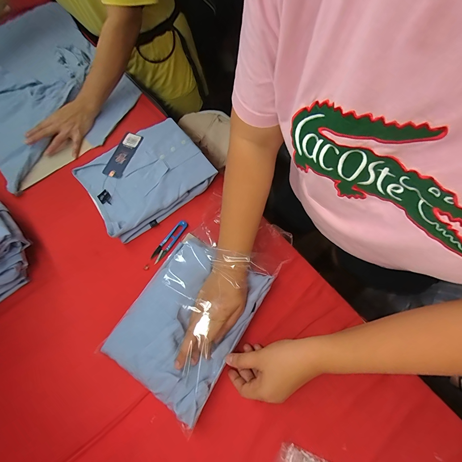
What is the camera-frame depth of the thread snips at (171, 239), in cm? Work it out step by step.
Edge pixels: (187, 223), (154, 263)
True span across the line of sight ≈ 10.8 cm
Span in pixels = √((187 - 154)² + (263 - 223)²) = 52 px
Focal length ≈ 260 px
Depth = focal length · true span / span in pixels = 260 · 10.8 / 52 = 54.0 cm
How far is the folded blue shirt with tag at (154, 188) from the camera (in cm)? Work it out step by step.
Edge pixels: (98, 211), (198, 148)
True span across the line of sight ≈ 26.5 cm
Span in pixels = √((198 - 98)² + (211 - 148)²) = 118 px
Depth = focal length · true span / span in pixels = 260 · 26.5 / 118 = 58.4 cm
